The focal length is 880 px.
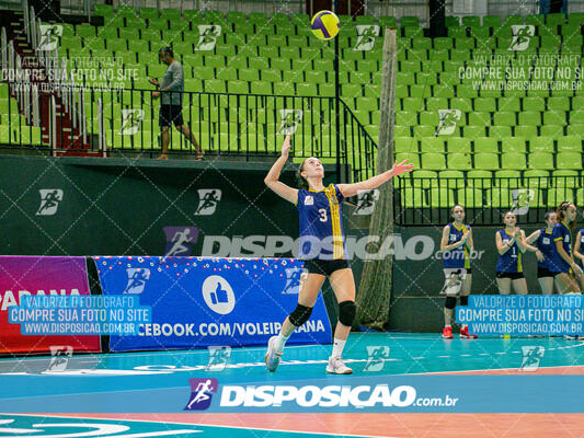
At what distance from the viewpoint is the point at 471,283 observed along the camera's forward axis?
53.4 feet

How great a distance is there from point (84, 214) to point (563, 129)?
420 inches

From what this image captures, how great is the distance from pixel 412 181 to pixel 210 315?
5802mm

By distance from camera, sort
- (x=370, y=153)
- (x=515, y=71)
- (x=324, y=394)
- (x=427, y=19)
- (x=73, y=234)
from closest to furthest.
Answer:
(x=324, y=394), (x=73, y=234), (x=370, y=153), (x=515, y=71), (x=427, y=19)

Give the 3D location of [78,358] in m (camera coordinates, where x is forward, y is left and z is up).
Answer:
(10.71, 2.59, -1.69)

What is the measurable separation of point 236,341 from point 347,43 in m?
12.2

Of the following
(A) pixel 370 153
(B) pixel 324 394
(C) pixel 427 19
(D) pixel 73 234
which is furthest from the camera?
(C) pixel 427 19

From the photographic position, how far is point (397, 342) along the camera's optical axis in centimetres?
1325

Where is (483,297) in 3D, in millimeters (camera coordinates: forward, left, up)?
(15714, -3431, -1402)

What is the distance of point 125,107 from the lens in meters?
17.1

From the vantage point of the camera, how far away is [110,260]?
11.9m

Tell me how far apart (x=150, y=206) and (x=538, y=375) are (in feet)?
27.4

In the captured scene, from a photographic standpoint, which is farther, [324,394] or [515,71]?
[515,71]

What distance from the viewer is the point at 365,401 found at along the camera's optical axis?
6661 millimetres

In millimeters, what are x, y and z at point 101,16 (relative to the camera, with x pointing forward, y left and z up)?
(22033, 4755, 5043)

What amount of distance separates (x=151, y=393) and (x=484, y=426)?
2955mm

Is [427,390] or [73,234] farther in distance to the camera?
[73,234]

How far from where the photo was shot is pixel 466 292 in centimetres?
1478

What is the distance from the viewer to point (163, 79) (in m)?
15.2

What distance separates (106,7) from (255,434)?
18.8 meters

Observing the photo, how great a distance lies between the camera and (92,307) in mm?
11504

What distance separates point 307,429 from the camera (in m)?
5.41

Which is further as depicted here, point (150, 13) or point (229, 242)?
point (150, 13)
